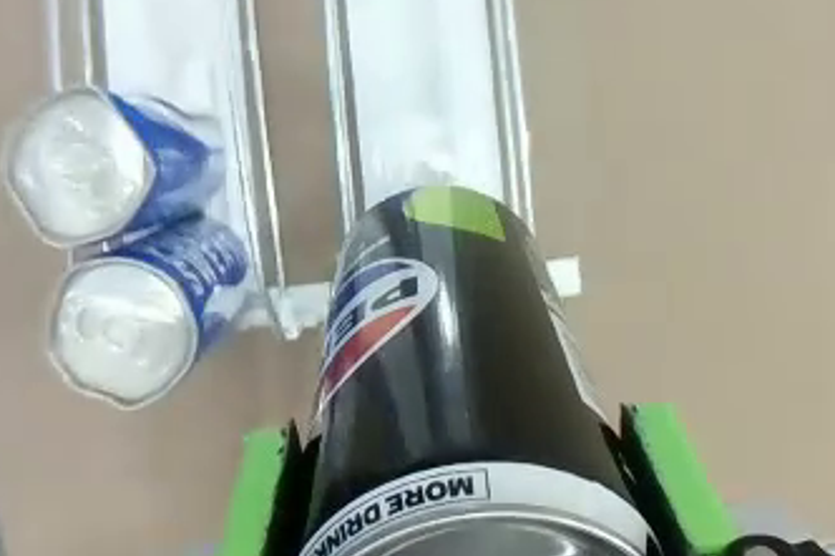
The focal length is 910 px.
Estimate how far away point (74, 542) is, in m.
0.435
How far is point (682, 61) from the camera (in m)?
0.432
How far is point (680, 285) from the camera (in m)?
0.438
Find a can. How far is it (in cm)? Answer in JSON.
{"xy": [104, 162], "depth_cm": 28.6}
